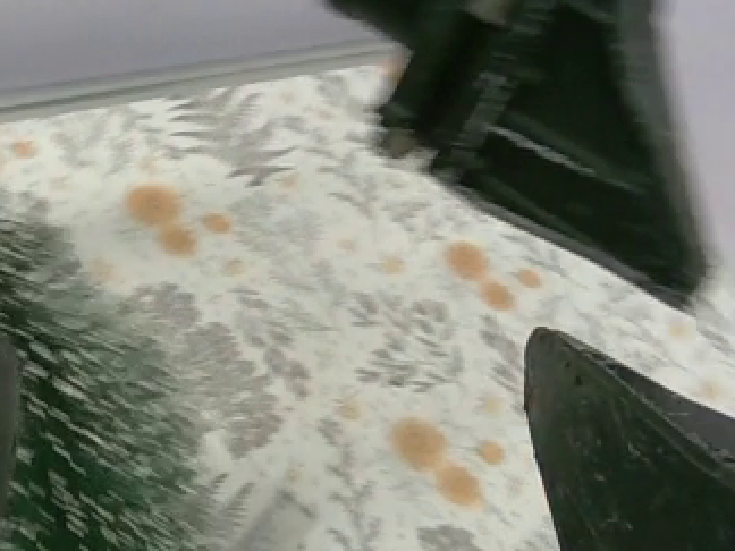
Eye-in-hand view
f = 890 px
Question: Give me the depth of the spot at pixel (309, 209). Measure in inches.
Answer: 29.5 inches

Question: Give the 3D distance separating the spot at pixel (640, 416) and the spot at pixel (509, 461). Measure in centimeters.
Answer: 56.4 centimeters

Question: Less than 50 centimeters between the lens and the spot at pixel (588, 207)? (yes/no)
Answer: Yes

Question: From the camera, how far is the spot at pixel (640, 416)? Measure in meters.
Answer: 0.108 meters

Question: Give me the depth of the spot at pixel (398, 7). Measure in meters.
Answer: 0.247 meters

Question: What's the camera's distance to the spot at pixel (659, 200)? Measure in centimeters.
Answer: 25.4 centimeters

